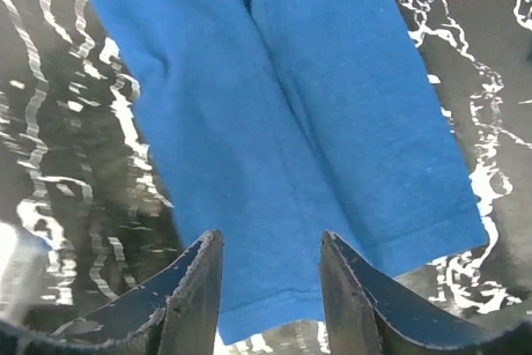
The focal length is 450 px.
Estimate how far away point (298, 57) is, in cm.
32.3
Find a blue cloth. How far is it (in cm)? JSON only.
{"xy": [287, 108], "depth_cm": 31.8}
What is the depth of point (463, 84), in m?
0.327
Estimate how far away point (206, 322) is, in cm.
11.6
